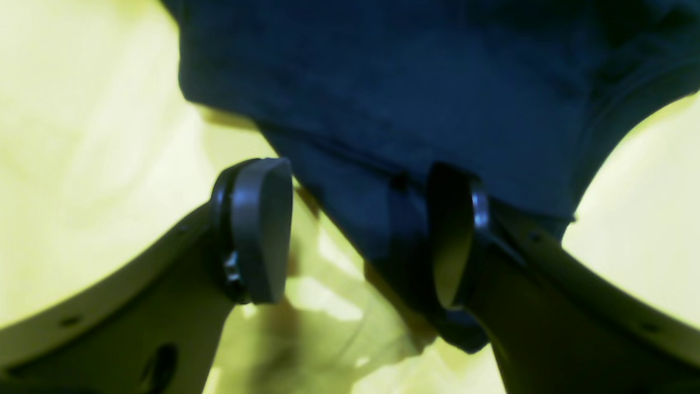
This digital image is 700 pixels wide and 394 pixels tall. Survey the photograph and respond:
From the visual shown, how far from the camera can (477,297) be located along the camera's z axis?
88 mm

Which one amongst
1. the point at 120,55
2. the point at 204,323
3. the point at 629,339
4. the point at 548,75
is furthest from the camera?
the point at 548,75

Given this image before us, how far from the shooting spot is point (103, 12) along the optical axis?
0.393 feet

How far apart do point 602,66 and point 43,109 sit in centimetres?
24.9

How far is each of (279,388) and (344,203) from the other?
92 mm

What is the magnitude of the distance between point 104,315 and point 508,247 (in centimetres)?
7.7

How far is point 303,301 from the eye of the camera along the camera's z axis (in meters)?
0.155

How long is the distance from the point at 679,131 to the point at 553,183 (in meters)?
0.117

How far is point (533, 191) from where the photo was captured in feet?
0.548

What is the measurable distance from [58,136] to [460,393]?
21.8 centimetres

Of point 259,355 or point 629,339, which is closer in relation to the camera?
point 629,339

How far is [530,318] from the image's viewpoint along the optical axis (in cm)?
6.9

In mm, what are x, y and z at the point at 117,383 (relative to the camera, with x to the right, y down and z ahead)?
(-37, 30, 55)

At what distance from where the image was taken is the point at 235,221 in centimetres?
8.0

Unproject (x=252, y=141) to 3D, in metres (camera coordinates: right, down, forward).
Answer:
(-0.040, -0.023, 0.142)

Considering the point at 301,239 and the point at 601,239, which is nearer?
the point at 301,239

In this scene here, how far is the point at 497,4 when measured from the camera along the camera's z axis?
15.2 centimetres

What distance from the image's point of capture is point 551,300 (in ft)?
0.205

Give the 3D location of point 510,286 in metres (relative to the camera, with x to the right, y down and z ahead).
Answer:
(0.035, 0.019, 0.074)

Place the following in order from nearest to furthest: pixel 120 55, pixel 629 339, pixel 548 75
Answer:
pixel 629 339 → pixel 120 55 → pixel 548 75

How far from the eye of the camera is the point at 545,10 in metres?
0.159

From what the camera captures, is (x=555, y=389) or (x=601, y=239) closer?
(x=555, y=389)
